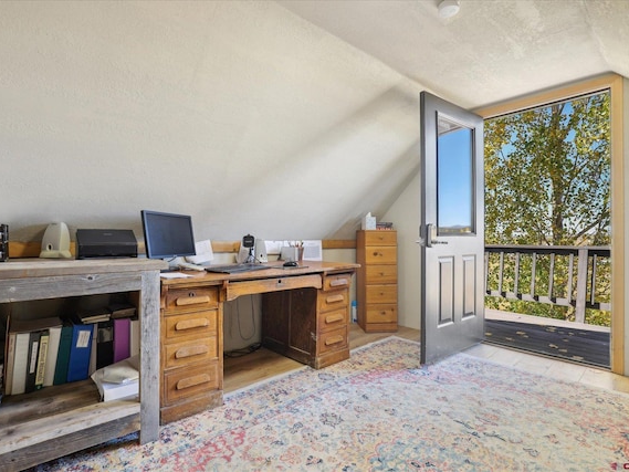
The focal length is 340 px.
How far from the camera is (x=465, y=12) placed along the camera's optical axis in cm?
175

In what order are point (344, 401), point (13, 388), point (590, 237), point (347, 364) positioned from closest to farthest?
point (13, 388), point (344, 401), point (347, 364), point (590, 237)

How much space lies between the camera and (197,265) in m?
2.24

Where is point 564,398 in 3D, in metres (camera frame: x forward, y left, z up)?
(2.06, -1.47, -0.96)

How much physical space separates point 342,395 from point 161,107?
6.23ft

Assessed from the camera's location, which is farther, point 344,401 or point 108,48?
point 344,401

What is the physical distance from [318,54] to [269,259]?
166cm

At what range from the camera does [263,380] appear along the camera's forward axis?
7.30ft

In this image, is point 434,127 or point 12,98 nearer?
point 12,98

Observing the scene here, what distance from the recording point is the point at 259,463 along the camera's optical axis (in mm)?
1414

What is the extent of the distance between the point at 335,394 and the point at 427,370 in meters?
0.77

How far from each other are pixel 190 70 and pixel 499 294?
4358 millimetres

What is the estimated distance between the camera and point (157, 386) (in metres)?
1.57

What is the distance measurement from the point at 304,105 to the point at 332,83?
22 centimetres

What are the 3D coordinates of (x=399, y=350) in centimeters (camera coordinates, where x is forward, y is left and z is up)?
(284, -70, -95)

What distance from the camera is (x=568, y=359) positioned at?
2708mm

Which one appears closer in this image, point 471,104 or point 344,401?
point 344,401

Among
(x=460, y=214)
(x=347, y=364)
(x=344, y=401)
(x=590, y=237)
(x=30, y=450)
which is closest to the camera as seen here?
(x=30, y=450)

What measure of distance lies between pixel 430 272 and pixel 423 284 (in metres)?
0.11

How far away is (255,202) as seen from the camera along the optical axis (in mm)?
2576

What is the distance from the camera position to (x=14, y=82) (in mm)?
1372

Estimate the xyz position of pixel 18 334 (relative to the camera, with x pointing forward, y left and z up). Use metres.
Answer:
(1.51, 1.36, -0.45)

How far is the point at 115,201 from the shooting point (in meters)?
1.99
